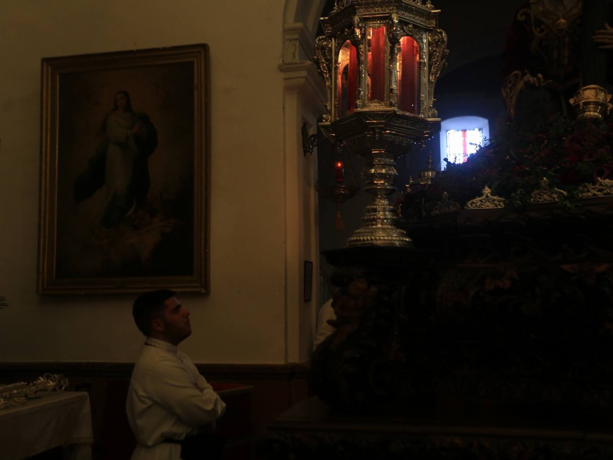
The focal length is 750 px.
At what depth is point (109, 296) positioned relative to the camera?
6.07 m

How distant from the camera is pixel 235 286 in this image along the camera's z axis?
19.2 ft

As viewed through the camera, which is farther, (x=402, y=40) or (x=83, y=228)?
(x=83, y=228)

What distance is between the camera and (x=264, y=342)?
575 cm

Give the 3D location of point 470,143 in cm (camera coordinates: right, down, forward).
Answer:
(87, -45, 395)

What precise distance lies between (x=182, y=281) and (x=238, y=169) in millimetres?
986

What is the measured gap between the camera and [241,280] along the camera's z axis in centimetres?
585

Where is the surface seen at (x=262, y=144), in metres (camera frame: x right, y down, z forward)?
(-0.35, -0.67, 5.93)

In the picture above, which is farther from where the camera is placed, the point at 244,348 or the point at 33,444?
the point at 244,348

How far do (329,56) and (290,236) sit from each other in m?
2.34

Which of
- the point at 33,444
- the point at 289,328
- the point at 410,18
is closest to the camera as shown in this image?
the point at 410,18

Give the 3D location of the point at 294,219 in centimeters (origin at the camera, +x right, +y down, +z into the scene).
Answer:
(-9, -8, 582)

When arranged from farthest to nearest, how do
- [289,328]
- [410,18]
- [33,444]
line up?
[289,328] → [33,444] → [410,18]

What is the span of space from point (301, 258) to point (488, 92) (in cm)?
966

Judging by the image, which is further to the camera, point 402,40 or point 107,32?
point 107,32

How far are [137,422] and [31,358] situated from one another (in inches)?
118

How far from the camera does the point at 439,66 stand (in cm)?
365

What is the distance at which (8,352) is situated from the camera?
246 inches

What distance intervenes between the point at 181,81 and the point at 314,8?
1.27m

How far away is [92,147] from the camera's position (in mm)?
6232

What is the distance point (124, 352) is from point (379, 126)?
3.53 meters

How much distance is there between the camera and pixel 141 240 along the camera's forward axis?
6001 mm

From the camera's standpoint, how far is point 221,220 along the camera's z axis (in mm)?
5936
